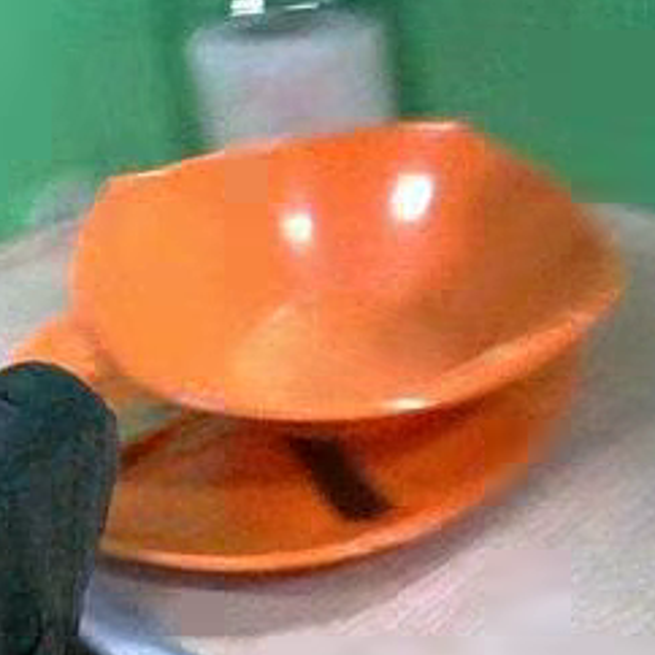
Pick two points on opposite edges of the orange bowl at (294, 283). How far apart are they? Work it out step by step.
Actual size: about 18.0 cm
Endpoints: (81, 315), (606, 238)
Apparent size = sqrt((606 - 81)^2 + (315 - 238)^2) = 531 px
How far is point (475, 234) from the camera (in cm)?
42.5
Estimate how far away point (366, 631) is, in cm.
30.3
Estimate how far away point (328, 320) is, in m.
0.432
